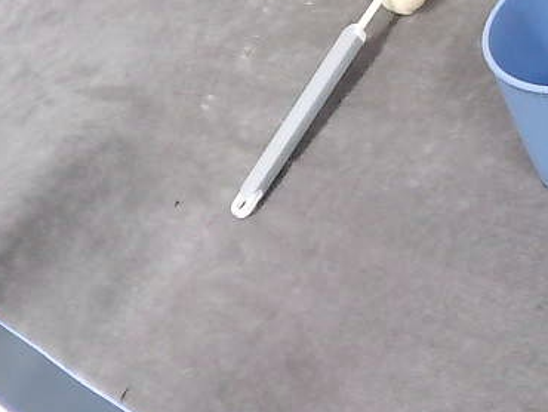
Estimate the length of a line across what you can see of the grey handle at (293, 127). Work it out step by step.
Real span ~ 16.7 cm
Opposite edges: (235, 216), (360, 26)
Apparent span = sqrt((360 - 235)**2 + (216 - 26)**2) = 227 px
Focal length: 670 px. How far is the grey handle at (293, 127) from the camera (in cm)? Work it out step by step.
Depth = focal length * real span / apparent span = 670 * 16.7 / 227 = 49.3 cm
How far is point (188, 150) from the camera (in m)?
0.548
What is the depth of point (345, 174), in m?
0.467
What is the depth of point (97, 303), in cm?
52.0
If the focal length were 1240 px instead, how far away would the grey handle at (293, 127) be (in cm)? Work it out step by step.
Depth = focal length * real span / apparent span = 1240 * 16.7 / 227 = 91.2 cm
